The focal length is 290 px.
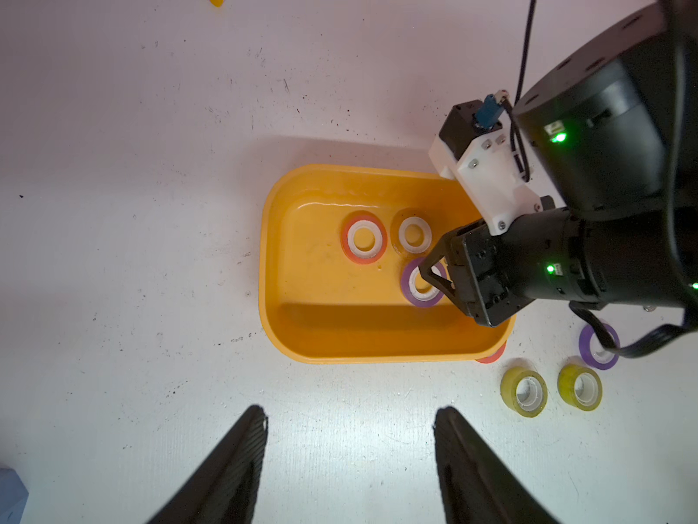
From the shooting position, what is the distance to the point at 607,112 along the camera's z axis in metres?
0.116

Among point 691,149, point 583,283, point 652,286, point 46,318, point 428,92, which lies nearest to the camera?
point 691,149

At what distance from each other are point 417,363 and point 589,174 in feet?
0.815

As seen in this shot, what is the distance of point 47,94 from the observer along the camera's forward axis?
0.286m

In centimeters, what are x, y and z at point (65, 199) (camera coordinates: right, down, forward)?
(-27.4, -5.6, 28.1)

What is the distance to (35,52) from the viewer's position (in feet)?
0.941

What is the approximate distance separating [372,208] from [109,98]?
11.47 inches

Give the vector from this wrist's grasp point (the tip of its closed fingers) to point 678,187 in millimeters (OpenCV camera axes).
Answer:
(133, -77, 22)

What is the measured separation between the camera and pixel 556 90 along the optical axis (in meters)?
0.128

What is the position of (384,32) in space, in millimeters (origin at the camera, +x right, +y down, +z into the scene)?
(43, -263, 356)

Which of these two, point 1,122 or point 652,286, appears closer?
point 652,286

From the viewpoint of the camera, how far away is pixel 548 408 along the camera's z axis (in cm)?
35.7

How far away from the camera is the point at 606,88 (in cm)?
11.3

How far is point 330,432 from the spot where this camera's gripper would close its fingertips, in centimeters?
24.5

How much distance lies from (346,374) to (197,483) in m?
0.263

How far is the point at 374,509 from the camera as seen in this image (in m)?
0.312

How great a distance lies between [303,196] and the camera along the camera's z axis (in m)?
0.317

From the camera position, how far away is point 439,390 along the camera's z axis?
334 millimetres

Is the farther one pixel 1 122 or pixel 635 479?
pixel 635 479

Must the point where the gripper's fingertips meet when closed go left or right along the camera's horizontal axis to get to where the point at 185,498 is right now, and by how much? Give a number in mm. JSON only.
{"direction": "left", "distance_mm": 33}

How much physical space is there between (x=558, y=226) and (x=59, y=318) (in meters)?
0.418

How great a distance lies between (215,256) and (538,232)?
28.5 cm

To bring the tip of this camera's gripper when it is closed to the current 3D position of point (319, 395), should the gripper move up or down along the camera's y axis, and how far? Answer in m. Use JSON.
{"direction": "down", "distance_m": 0.082}

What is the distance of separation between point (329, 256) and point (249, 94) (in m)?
0.190

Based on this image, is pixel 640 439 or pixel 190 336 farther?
pixel 640 439

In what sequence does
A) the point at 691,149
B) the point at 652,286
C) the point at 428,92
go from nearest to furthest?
the point at 691,149, the point at 652,286, the point at 428,92

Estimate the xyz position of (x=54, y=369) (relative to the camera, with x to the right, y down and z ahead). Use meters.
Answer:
(-0.271, 0.093, 0.270)
